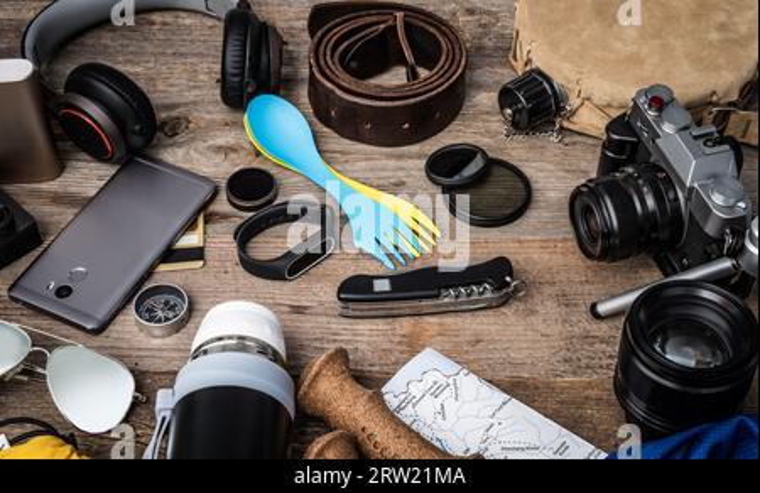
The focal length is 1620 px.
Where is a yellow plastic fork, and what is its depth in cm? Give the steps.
Position in the image: (380, 198)
Endpoints: (245, 130), (439, 235)
Span in pixels = √((439 − 245)² + (235 − 130)²) = 221 px
Physical span ≈ 14.0 cm
Depth = focal length × physical span / span in pixels = 1620 × 14.0 / 221 = 102.6 cm
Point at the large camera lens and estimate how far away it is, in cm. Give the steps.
Position in the image: (627, 215)
Endpoints: (573, 227), (679, 201)
Span in pixels = √((679 − 573)² + (227 − 201)²) = 109 px
Physical span ≈ 6.6 cm
Depth = focal length × physical span / span in pixels = 1620 × 6.6 / 109 = 98.1 cm
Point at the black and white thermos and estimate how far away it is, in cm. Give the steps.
Position in the image: (230, 390)
Endpoints: (200, 458), (267, 309)
Span in pixels = √((267 − 200)² + (458 − 309)²) = 163 px
Physical span ≈ 8.7 cm
Depth = focal length × physical span / span in pixels = 1620 × 8.7 / 163 = 86.5 cm
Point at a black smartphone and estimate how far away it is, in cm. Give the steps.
Position in the image: (114, 243)
Endpoints: (43, 311), (191, 173)
Span in pixels = √((191 − 43)² + (311 − 173)²) = 202 px
Physical span ≈ 12.6 cm
Depth = focal length × physical span / span in pixels = 1620 × 12.6 / 202 = 101.0 cm
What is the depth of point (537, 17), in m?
1.085
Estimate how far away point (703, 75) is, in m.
1.040
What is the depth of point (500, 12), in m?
1.180
